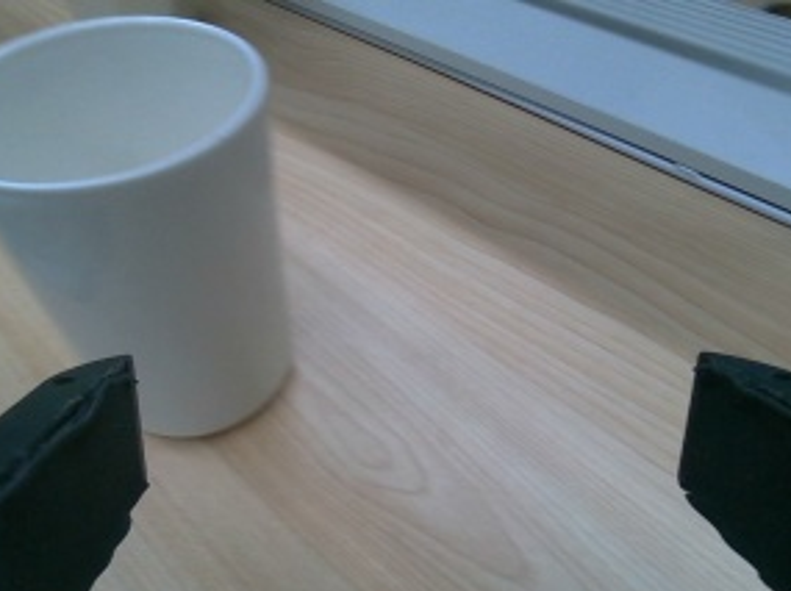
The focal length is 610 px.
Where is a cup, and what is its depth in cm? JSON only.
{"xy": [95, 129], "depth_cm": 16.7}
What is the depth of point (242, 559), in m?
0.17
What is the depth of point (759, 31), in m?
0.33
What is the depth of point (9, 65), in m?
0.15
